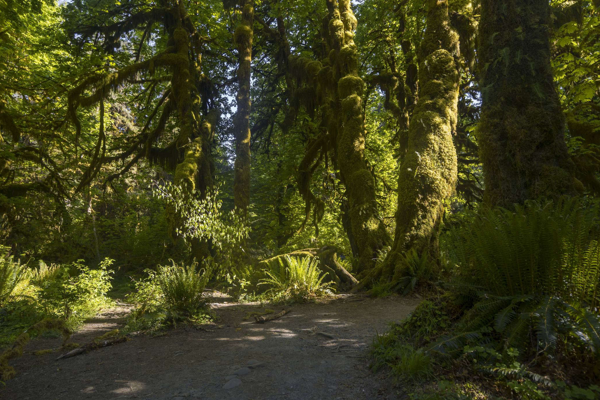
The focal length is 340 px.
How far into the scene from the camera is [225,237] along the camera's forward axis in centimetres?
827

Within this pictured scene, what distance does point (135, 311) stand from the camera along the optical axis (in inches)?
227

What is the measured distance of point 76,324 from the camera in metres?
5.63

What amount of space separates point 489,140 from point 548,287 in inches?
76.6

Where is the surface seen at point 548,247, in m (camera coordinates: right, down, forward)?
(1.99, 0.38, 2.83)

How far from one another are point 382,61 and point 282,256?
8557mm

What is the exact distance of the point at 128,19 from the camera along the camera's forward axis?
10852 mm

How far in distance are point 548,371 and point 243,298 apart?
20.2 feet

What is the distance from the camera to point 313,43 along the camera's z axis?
12.8 meters

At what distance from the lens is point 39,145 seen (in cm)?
1074

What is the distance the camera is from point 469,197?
36.1 feet

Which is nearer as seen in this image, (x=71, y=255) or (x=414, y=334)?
(x=414, y=334)

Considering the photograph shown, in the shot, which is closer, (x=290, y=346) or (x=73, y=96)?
(x=290, y=346)

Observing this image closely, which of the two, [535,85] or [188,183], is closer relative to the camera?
[535,85]

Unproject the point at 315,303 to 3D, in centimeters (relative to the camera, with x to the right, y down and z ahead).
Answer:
(29, 203, 684)

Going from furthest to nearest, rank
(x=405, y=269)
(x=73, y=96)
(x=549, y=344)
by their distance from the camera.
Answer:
(x=73, y=96) → (x=405, y=269) → (x=549, y=344)

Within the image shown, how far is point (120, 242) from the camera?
1434 centimetres

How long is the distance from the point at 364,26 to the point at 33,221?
47.0 ft

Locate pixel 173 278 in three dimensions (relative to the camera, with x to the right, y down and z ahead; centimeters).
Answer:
(-211, 129, 567)

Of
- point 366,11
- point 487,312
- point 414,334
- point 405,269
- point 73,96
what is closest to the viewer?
point 487,312

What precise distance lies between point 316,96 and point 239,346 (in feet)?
28.5

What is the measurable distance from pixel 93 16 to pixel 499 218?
13.6 metres

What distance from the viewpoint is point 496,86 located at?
4141mm
